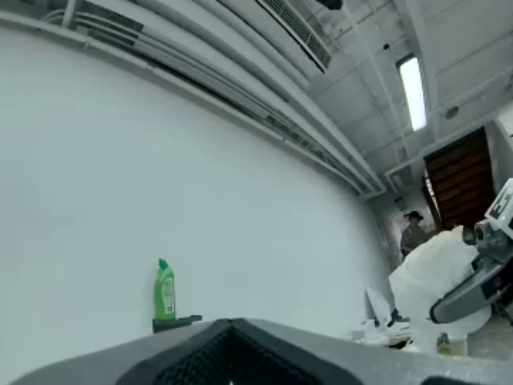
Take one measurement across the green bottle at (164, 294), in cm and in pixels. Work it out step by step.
Actual size ~ 22.3 cm
Endpoints: (164, 261), (164, 318)
Size in pixels = 318 - 261 = 57 px
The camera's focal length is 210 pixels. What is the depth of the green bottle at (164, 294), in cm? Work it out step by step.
Distance from the camera = focal length * actual size / size in pixels = 210 * 22.3 / 57 = 82.2 cm
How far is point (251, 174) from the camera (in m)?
1.572
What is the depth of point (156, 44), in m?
1.145
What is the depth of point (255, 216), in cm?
141.4
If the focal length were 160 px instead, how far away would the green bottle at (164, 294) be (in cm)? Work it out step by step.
Distance from the camera = focal length * actual size / size in pixels = 160 * 22.3 / 57 = 62.6 cm
